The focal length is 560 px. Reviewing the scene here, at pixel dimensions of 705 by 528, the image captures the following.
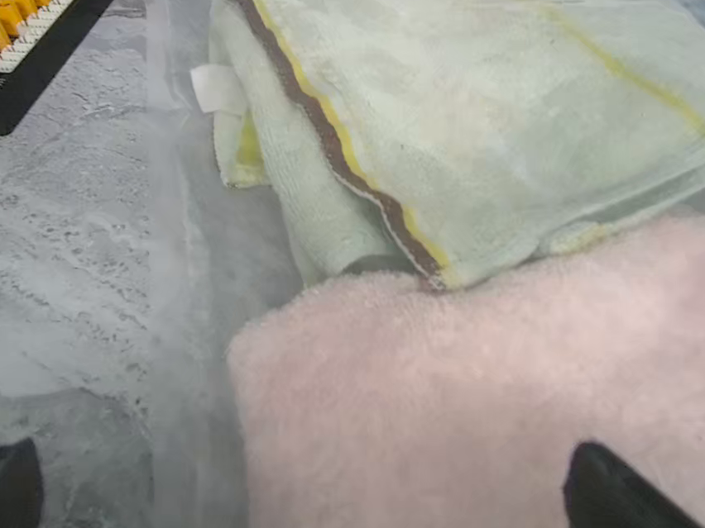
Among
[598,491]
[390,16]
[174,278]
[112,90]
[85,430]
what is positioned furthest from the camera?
[112,90]

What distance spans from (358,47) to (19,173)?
0.538 feet

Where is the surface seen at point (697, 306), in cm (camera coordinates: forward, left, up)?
(16.0, -9.1, -0.9)

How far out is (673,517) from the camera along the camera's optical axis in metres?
0.08

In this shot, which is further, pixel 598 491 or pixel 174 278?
pixel 174 278

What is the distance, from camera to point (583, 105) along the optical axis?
19.6 cm

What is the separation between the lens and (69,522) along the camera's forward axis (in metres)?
0.17

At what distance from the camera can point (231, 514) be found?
166 millimetres

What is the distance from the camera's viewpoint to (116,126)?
0.26m

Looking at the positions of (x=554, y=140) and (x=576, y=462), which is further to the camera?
(x=554, y=140)

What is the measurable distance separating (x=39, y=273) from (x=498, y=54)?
19.7cm

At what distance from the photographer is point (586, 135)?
0.19 meters

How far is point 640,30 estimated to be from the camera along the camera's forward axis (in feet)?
0.72

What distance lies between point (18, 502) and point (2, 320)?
0.422ft

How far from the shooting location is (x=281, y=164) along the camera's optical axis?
0.21 meters

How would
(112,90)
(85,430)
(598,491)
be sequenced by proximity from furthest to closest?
(112,90)
(85,430)
(598,491)

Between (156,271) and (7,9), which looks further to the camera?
(7,9)

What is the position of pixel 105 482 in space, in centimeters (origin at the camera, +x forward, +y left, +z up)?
(17.1, 7.4, -5.9)

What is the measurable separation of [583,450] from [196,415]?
11.9 cm

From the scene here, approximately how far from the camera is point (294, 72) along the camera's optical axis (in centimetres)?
22.8

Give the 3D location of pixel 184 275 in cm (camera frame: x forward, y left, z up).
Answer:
(20.7, 6.3, -0.3)

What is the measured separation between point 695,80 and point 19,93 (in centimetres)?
30.0

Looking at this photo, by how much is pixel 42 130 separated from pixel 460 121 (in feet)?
0.66
